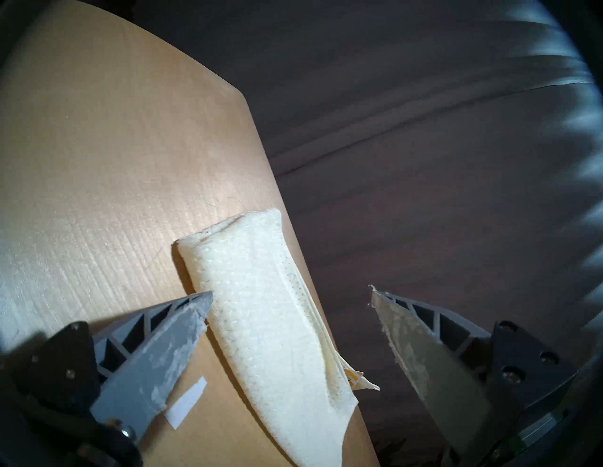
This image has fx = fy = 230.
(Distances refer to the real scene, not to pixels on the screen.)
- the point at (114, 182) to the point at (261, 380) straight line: 207 mm.
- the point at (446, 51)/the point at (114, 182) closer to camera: The point at (114, 182).
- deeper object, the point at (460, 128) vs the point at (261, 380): The point at (460, 128).
